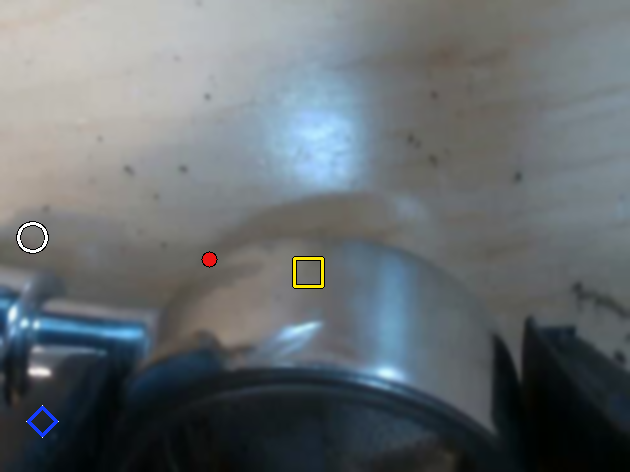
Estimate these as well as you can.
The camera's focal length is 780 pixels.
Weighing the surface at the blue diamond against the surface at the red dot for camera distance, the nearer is the surface at the blue diamond.
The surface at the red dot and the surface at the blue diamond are 5.4cm apart.
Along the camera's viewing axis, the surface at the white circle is 13.7cm out.
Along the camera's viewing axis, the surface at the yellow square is 10.6cm out.
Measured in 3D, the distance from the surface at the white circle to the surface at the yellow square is 5.8cm.
